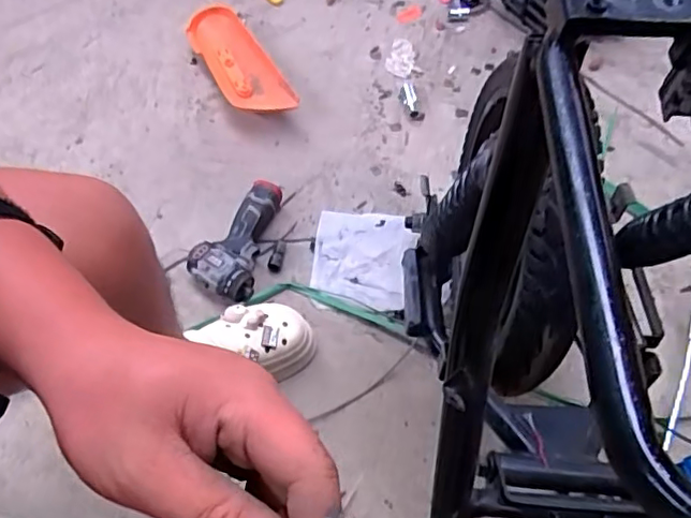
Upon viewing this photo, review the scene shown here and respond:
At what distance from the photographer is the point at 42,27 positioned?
127.4 cm

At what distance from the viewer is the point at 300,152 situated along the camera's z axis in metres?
1.13

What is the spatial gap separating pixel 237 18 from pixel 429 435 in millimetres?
896

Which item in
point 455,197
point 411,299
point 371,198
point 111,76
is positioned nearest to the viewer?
point 455,197

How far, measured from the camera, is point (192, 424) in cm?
20.9

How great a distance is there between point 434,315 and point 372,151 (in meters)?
0.53

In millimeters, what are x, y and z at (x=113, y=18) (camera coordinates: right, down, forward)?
(-512, -527, 1315)

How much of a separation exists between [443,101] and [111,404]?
110.7 cm

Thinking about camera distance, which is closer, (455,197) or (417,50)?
(455,197)

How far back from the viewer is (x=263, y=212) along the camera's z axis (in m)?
1.03

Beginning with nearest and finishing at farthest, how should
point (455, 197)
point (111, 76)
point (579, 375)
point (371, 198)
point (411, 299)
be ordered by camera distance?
point (455, 197), point (411, 299), point (579, 375), point (371, 198), point (111, 76)

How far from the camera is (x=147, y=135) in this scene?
1159mm

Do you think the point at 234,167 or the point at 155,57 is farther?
the point at 155,57

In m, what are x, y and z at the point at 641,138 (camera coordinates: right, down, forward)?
(0.532, -0.216, 1.201)

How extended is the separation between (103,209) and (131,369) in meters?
0.22

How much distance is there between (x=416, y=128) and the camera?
1.16 m

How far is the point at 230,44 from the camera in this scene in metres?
1.22

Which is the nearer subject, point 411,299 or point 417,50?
point 411,299

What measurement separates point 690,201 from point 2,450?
88.4cm

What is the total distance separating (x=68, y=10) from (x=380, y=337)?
100.3cm

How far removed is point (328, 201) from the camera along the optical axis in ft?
3.56

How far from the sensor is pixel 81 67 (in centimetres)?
121.9

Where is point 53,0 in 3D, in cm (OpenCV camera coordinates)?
(-65.6, -57.9, 132.7)
